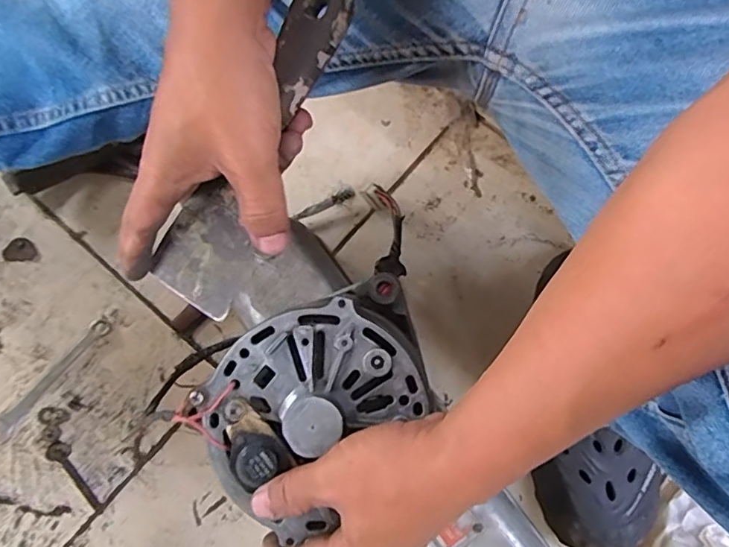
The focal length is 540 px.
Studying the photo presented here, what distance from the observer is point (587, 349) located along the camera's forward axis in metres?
0.211

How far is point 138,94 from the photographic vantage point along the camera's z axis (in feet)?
1.278

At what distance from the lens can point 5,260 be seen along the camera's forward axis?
62.2cm

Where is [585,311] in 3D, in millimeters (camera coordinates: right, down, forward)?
(89, 15, 214)

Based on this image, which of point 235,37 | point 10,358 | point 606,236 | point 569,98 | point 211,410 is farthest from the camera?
point 10,358

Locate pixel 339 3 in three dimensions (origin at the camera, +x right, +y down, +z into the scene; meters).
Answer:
(-0.012, -0.139, 0.282)

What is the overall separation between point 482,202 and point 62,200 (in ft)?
1.563

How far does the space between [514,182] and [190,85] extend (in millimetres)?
435

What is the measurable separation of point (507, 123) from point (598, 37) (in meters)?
0.086

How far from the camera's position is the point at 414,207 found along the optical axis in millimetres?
614

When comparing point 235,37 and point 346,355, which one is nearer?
point 235,37

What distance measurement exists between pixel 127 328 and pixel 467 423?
0.456 metres

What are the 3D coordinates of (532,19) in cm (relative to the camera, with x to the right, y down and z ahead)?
(9.4, -14.2, 29.8)

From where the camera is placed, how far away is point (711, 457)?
0.204m

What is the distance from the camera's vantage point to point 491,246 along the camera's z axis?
1.951 feet

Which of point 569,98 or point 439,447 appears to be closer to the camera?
point 439,447

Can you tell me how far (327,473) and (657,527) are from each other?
15.25 inches

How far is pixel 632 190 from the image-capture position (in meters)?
0.204

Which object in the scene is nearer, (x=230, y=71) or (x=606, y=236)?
(x=606, y=236)

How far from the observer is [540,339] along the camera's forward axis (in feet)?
0.755

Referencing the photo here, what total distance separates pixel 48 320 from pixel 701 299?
62.1 cm

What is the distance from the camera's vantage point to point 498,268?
0.588 m

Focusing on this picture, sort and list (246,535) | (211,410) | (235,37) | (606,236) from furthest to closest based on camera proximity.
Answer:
(246,535)
(211,410)
(235,37)
(606,236)
